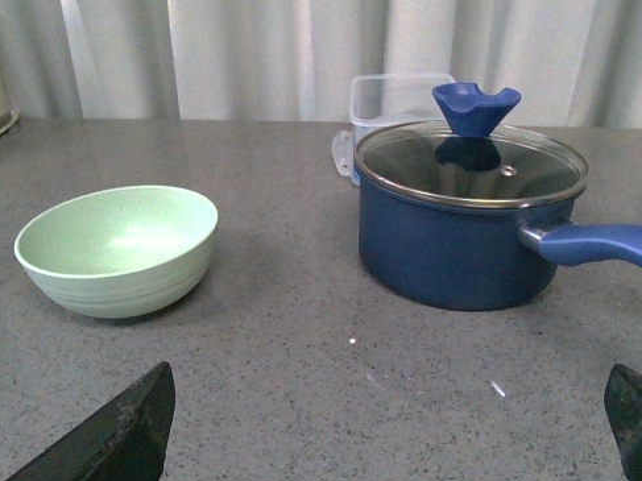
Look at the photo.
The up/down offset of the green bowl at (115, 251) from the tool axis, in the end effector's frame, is 5.4 inches down.
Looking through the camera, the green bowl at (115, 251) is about 16.7 inches away.
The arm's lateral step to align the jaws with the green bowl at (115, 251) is 7.4 inches left.
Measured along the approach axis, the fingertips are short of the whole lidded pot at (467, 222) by 9.0 inches.
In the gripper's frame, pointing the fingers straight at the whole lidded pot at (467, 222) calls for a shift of 2.9 inches right and 3.1 inches down.
